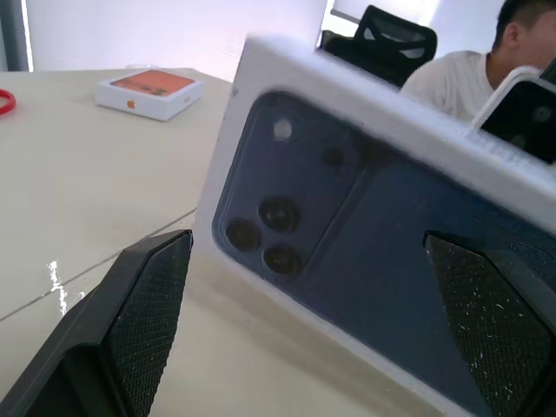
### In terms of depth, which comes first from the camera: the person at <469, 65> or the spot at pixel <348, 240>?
The spot at pixel <348, 240>

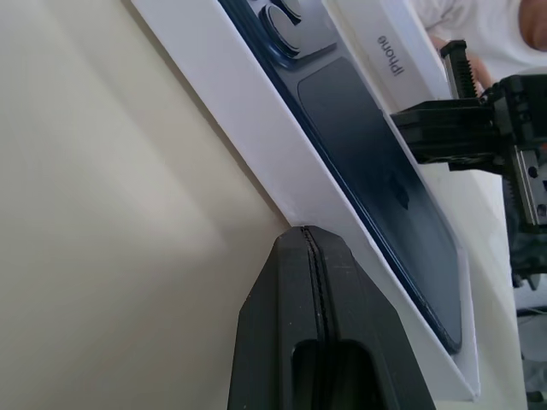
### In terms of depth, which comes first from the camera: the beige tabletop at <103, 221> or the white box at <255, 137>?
The beige tabletop

